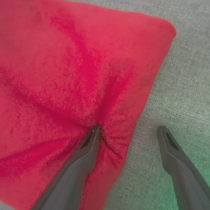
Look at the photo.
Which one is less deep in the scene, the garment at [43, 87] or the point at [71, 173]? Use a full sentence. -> Comparing the garment at [43, 87] with the point at [71, 173], the nearer to the camera is the point at [71, 173].
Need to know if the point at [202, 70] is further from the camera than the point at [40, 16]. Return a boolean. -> false
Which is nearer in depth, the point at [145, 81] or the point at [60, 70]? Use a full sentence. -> Of the point at [145, 81] and the point at [60, 70], the shallower in depth is the point at [145, 81].
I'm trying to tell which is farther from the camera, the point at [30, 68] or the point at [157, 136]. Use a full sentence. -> Between the point at [30, 68] and the point at [157, 136], the object deeper in the scene is the point at [30, 68].
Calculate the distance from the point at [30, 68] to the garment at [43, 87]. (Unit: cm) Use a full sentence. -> The vector from the point at [30, 68] to the garment at [43, 87] has a length of 2 cm.
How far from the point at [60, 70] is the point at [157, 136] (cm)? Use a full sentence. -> The 3D distance between the point at [157, 136] and the point at [60, 70] comes to 9 cm.
